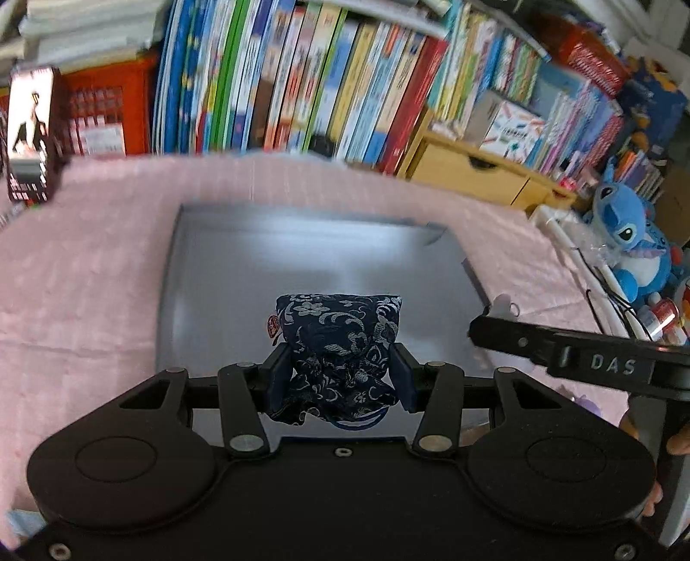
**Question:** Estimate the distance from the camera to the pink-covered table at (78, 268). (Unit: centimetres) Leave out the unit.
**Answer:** 22.2

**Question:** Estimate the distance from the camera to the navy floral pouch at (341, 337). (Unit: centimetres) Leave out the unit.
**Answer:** 14.0

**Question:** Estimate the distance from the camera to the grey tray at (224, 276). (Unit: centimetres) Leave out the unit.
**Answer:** 26.9

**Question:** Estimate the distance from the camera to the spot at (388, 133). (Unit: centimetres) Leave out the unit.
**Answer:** 46.2

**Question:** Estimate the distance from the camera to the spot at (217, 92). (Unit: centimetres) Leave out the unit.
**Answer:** 33.9

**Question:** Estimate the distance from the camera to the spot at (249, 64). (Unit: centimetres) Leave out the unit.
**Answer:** 33.1

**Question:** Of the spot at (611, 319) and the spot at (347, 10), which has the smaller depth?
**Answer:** spot at (347, 10)

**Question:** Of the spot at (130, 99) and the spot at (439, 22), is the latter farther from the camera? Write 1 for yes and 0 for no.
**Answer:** 1

